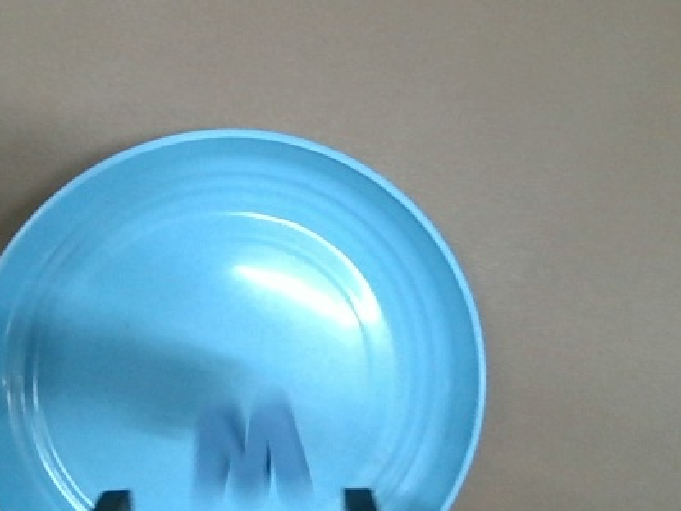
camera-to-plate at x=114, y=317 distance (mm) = 239
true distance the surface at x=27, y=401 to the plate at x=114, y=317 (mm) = 45
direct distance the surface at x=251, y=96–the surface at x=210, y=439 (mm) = 138
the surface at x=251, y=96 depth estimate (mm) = 251
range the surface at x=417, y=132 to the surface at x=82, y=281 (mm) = 147
